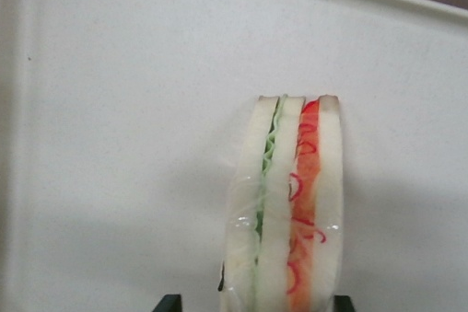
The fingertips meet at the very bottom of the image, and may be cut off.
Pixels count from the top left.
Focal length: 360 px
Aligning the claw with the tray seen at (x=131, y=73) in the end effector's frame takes eight centimetres left and eleven centimetres up.
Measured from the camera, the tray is twenty centimetres away.
